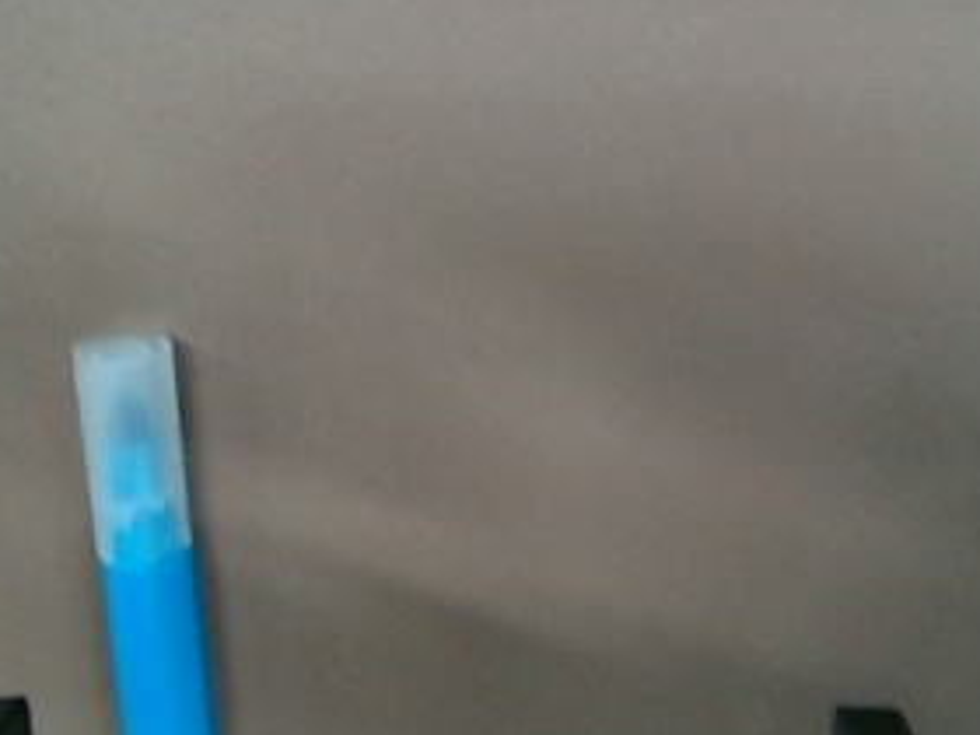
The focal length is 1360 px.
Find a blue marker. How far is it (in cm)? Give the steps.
Pixel: (127, 379)
Opposite edges: (118, 702), (209, 692)
Span in the image = √((209 - 118)² + (702 - 692)²) = 92 px
Real span ≈ 1.5 cm
Depth = focal length × real span / span in the image = 1360 × 1.5 / 92 = 22.2 cm
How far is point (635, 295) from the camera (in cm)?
21.3
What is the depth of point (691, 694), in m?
0.229
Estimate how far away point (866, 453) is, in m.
0.217
